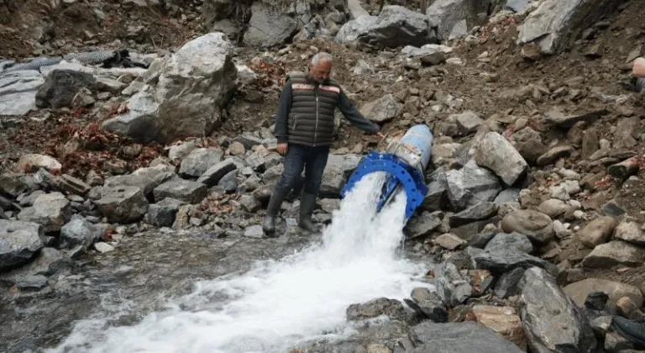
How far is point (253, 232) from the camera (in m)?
6.648
